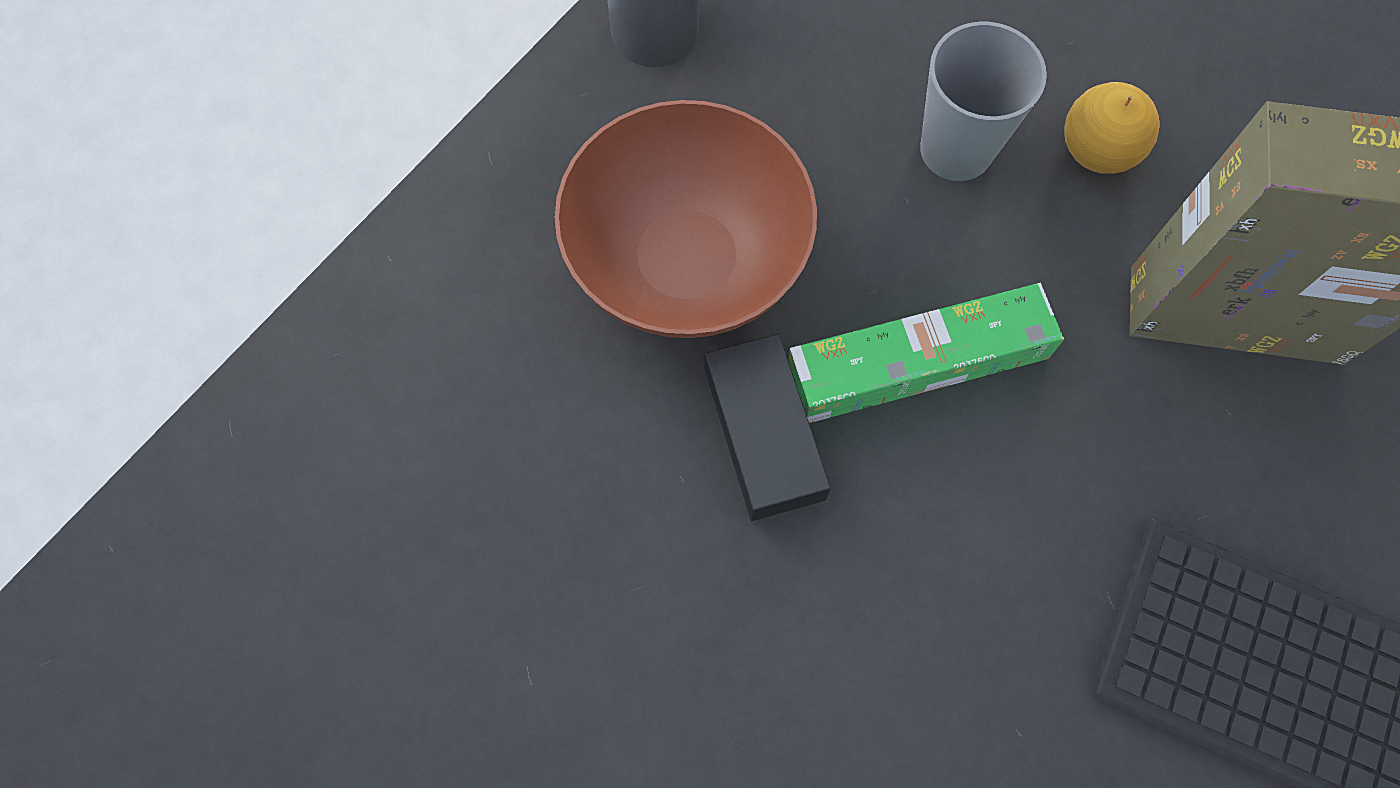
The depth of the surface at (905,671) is 77.3cm.
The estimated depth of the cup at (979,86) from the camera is 87.6cm.
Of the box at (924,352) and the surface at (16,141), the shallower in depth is the box at (924,352).
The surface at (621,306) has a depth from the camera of 83.3cm.
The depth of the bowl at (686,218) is 88.2cm.
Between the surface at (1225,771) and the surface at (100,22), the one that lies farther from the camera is the surface at (100,22).
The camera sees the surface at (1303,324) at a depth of 79.6cm.
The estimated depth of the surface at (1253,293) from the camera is 76.5cm.
